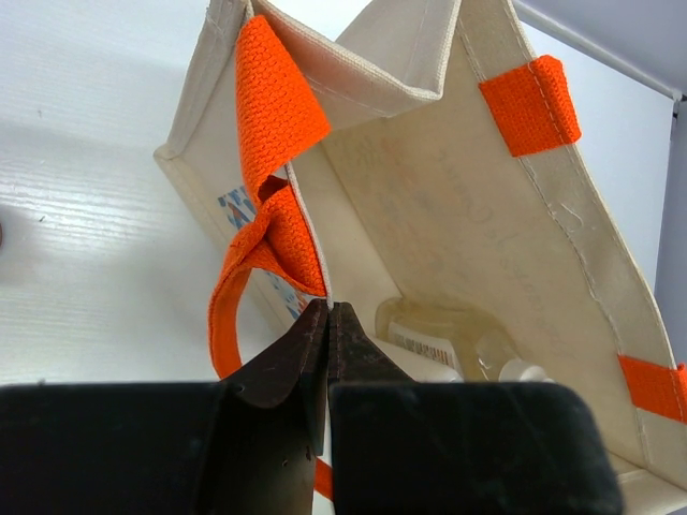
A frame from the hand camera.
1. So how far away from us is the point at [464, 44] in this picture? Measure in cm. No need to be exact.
19 centimeters.
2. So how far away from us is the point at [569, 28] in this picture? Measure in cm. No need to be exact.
56 centimeters.
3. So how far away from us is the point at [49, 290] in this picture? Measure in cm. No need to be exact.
31 centimeters.
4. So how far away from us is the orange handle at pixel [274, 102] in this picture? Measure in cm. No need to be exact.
12 centimeters.
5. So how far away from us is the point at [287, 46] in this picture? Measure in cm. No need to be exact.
13 centimeters.
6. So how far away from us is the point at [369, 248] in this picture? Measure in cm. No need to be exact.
43 centimeters.
